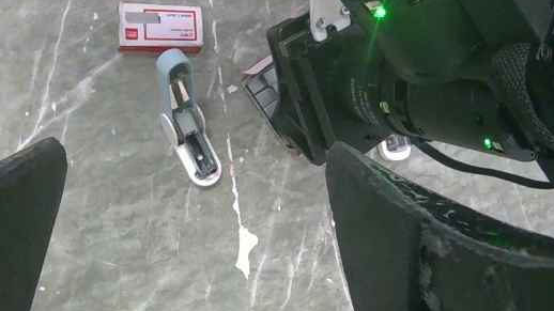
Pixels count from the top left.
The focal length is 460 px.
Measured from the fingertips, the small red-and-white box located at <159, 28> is 9 inches away.
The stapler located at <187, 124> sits 8 inches from the gripper's fingertips.
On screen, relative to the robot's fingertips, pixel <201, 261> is lower.
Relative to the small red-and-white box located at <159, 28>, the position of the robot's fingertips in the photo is lower.
